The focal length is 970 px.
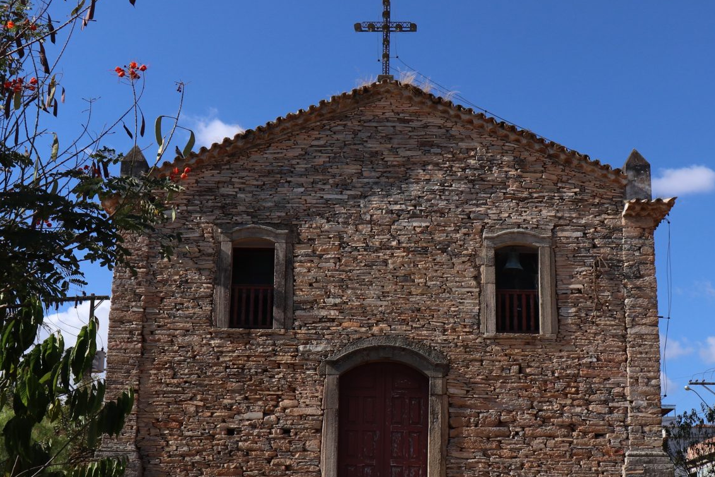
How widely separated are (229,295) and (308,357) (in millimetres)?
1668

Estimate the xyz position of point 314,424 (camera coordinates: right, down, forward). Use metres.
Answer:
(-0.68, 2.93, 15.16)

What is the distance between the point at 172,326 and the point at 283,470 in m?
2.94

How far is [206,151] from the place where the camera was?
16411 millimetres

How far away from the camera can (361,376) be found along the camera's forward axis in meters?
15.6

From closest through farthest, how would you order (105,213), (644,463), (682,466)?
1. (105,213)
2. (644,463)
3. (682,466)

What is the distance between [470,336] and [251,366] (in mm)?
3553

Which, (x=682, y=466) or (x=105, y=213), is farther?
(x=682, y=466)

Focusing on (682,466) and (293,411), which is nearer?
(293,411)

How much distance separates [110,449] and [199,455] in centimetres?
133

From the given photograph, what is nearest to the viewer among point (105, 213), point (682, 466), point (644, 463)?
point (105, 213)

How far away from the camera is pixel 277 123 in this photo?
54.6ft

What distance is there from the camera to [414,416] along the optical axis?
606 inches

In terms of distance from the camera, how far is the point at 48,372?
8.20 meters

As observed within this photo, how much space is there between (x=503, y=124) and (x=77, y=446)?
29.3 ft

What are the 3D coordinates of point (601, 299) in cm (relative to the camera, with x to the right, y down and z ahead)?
(402, 100, 1580)

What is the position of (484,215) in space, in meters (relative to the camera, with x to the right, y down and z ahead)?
(2.14, -0.39, 16.31)

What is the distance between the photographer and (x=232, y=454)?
1502cm

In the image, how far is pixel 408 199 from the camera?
16421mm

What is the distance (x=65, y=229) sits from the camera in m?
6.66

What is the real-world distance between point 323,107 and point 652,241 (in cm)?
600

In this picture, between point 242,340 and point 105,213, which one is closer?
point 105,213

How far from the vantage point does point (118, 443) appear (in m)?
14.9
